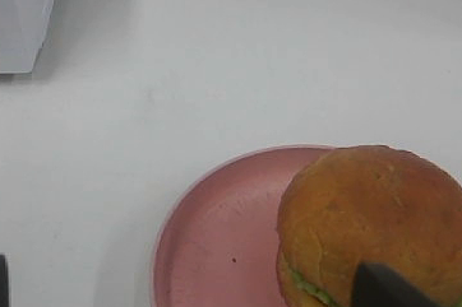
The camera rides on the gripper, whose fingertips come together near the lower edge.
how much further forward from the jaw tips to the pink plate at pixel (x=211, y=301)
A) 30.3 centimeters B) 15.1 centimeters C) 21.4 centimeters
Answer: C)
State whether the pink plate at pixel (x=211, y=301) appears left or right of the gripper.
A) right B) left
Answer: A)
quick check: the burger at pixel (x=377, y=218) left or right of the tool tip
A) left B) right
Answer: B)
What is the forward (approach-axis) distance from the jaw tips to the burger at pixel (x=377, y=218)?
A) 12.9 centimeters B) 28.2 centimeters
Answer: A)
